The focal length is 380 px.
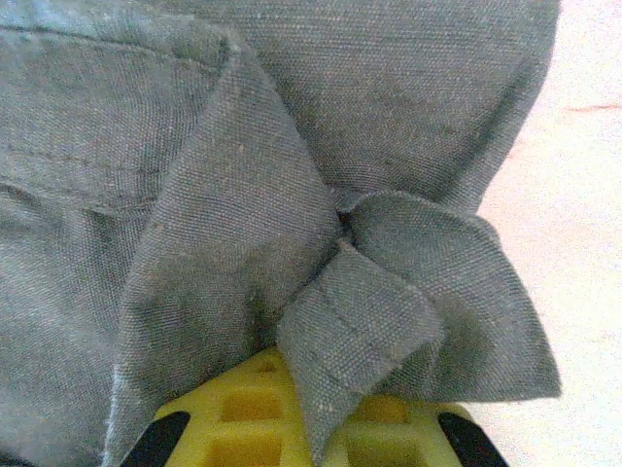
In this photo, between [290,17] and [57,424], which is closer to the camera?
[290,17]

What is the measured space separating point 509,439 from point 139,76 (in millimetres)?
135

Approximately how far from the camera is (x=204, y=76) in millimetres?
73

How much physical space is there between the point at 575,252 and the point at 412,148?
51mm

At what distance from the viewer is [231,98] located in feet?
0.21

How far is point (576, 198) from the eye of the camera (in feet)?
0.29

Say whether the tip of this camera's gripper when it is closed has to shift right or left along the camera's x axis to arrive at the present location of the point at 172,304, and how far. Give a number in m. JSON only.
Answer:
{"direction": "left", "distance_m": 0.027}

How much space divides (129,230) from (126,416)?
0.121 ft

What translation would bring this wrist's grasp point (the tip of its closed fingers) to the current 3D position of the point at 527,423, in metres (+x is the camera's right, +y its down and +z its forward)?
(0.062, 0.022, 0.016)

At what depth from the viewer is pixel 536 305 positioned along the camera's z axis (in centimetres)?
9.8

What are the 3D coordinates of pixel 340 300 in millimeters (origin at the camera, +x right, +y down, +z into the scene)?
(5, 12, 67)

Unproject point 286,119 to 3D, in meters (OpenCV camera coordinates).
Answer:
(-0.004, -0.021, 0.071)

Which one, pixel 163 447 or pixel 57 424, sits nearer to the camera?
pixel 163 447

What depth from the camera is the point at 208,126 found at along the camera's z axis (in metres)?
0.07

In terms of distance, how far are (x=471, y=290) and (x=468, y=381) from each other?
0.02 m

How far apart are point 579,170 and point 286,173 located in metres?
0.07

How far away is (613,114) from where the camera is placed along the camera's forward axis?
0.273 ft

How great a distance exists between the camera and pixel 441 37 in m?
0.07

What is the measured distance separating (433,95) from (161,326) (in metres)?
0.07

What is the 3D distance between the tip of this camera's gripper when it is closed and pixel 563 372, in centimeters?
7.0

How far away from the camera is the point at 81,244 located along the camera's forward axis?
0.08 m

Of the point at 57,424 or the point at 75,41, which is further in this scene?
the point at 57,424

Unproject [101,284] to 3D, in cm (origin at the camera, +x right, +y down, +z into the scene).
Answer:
(-4.6, 1.1, 8.4)

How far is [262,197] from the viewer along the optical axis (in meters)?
0.07
